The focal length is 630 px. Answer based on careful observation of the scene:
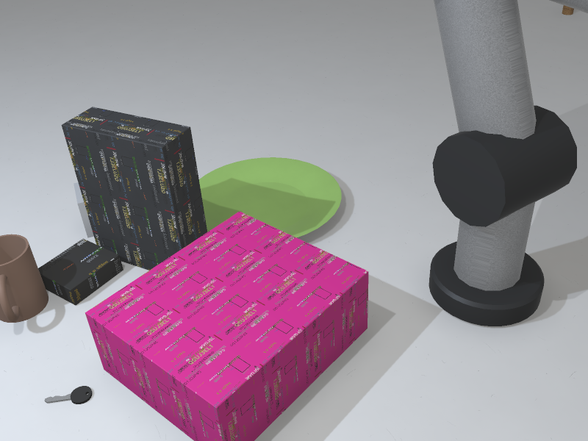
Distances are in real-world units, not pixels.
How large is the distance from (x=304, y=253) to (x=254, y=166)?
35.9 cm

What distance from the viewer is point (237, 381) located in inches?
23.40

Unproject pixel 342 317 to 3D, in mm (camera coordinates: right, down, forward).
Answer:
(54, 109, 706)

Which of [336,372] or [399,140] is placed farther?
[399,140]

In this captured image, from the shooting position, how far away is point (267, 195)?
40.09 inches

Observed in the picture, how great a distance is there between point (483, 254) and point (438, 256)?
3.58 inches

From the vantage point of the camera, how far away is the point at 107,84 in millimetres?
1446

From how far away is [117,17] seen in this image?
6.105 feet

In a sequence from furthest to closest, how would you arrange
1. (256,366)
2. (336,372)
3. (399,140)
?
(399,140) > (336,372) > (256,366)

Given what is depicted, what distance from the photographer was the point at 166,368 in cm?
61.2

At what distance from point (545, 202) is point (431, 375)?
1.329ft

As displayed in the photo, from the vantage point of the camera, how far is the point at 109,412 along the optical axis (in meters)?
0.687

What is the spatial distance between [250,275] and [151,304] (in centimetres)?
11.4

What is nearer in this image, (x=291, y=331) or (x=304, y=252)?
(x=291, y=331)

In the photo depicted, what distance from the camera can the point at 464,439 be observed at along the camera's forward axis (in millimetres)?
636

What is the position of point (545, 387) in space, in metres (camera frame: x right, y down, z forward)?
(0.273, 0.181, 0.684)

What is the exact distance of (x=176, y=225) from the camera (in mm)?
801

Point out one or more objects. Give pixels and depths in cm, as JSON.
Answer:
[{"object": "plate", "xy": [271, 194], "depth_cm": 102.1}, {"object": "key", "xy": [74, 396], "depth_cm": 70.3}]
